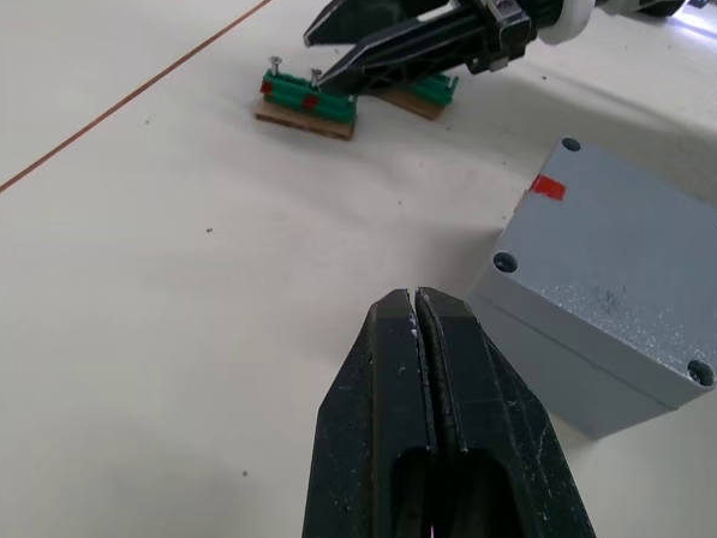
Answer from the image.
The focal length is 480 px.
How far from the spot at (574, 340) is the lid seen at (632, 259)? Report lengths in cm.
3.3 centimetres or so.
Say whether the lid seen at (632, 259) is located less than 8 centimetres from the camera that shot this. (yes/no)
no
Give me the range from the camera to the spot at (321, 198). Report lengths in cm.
Roughly 21.7 centimetres from the viewpoint.
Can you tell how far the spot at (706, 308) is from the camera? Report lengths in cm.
The camera is 14.0 centimetres from the spot at (706, 308).
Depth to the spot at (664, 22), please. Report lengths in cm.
The depth is 37.6 centimetres.
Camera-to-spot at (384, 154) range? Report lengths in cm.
It's roughly 23.7 centimetres from the lens.
